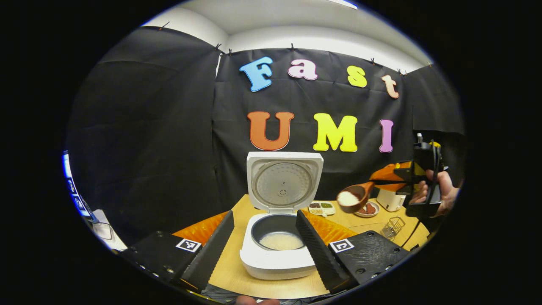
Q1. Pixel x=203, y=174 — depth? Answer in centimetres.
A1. Around 83.9 cm.

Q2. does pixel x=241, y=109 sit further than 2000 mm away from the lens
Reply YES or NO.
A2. NO.

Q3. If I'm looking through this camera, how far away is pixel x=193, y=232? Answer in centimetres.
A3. Around 8.2 cm.

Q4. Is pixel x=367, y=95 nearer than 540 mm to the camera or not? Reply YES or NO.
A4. NO.

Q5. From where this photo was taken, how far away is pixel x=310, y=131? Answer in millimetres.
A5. Around 854 mm.

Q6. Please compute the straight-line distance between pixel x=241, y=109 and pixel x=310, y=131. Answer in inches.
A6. Around 19.5 in.

